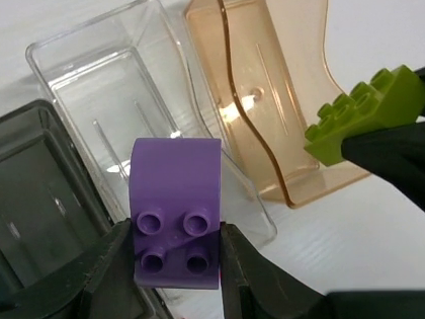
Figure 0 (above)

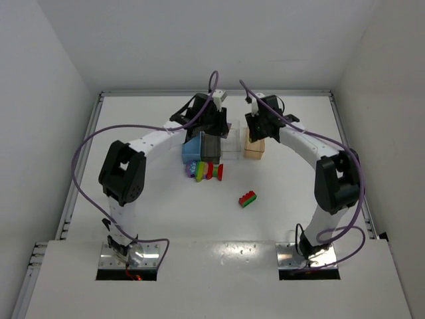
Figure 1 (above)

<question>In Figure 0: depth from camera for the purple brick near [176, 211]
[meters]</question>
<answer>0.135 meters.</answer>
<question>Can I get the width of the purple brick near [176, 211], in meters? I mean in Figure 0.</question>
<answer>0.031 meters.</answer>
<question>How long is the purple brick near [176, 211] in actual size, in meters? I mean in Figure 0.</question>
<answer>0.055 meters.</answer>
